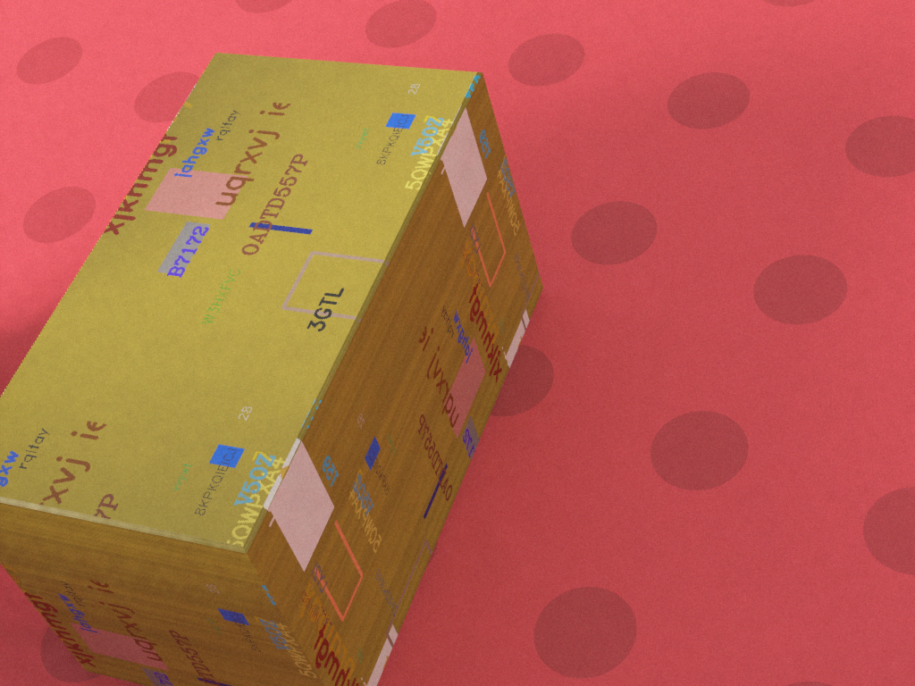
Tell me the distance between the box at (269, 378) and pixel (86, 502).
(A) 19 mm
(B) 41 mm
(C) 91 mm
Answer: B
Is pixel (439, 487) further back in the scene than pixel (86, 502)?
(A) No
(B) Yes
Answer: B
Which one's further back, pixel (660, 581) or pixel (282, 581)?
(A) pixel (282, 581)
(B) pixel (660, 581)
Answer: B
I'd like the distance from the camera to the box at (269, 378).
(A) 323 mm
(B) 164 mm
(C) 637 mm
Answer: A
Could you estimate how far pixel (165, 334) is from the camera?
(A) 109 mm
(B) 191 mm
(C) 62 mm
(D) 337 mm
Answer: D
camera to pixel (677, 631) distance pls
(A) 47 mm
(B) 92 mm
(C) 180 mm
(D) 351 mm
Answer: D
In three-dimensional space, how far apart are pixel (440, 391) and pixel (660, 581)?
(A) 116 mm
(B) 63 mm
(C) 400 mm
(D) 216 mm
Answer: B
Check: pixel (440, 391) nearer than 700 mm to camera?
(A) Yes
(B) No
Answer: A
